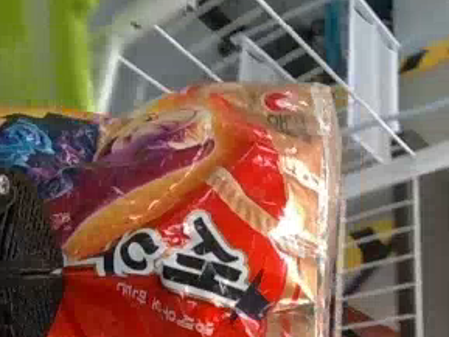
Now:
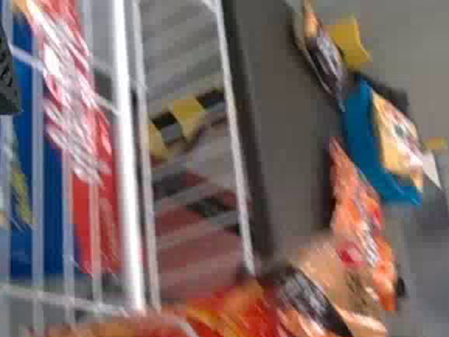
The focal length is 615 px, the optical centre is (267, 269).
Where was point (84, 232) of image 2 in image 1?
out of view
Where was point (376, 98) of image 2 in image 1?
out of view
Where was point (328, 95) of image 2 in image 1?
out of view
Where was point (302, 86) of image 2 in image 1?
out of view
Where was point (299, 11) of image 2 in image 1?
out of view
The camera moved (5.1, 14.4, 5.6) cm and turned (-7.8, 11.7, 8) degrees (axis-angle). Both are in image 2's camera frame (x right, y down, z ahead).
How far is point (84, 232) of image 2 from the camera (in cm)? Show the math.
Match in image 1: out of view, so can't triangulate
Estimated depth ≈ 43.1 cm
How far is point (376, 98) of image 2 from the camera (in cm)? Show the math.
Match in image 1: out of view, so can't triangulate
Estimated depth ≈ 140.7 cm
